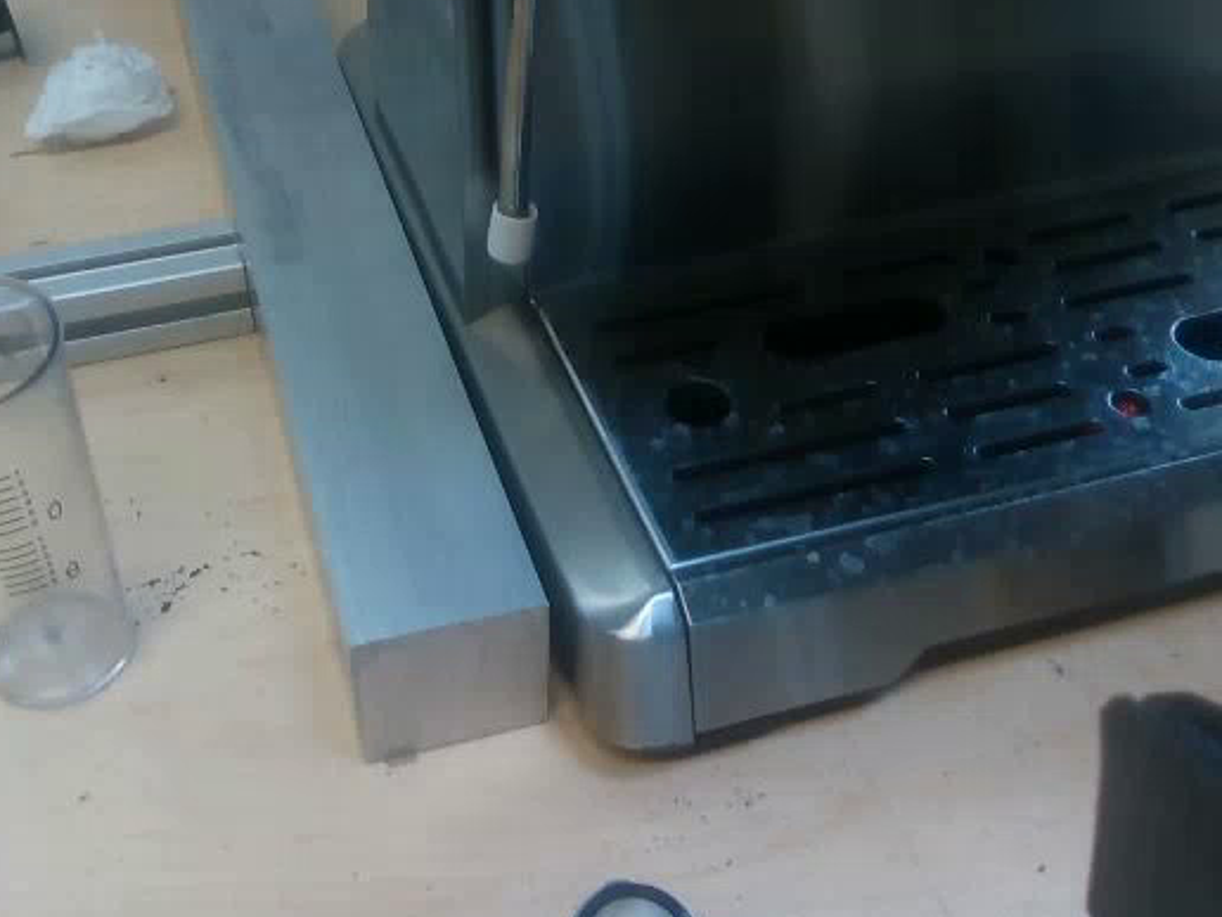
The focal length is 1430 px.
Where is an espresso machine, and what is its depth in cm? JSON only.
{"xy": [844, 242], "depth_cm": 44.0}
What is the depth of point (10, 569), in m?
0.354
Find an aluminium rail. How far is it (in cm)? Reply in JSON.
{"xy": [157, 295], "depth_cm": 48.3}
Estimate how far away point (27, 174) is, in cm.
57.0
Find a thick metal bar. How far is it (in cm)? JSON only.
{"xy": [346, 337], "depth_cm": 42.1}
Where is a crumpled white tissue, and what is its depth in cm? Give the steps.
Location: (98, 95)
Opposite edges: (35, 100), (168, 83)
Apparent span = sqrt((168 - 35)**2 + (100 - 83)**2) = 134 px
Real span ~ 5.3 cm
Distance = focal length * real span / apparent span = 1430 * 5.3 / 134 = 56.6 cm
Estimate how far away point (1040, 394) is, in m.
0.393
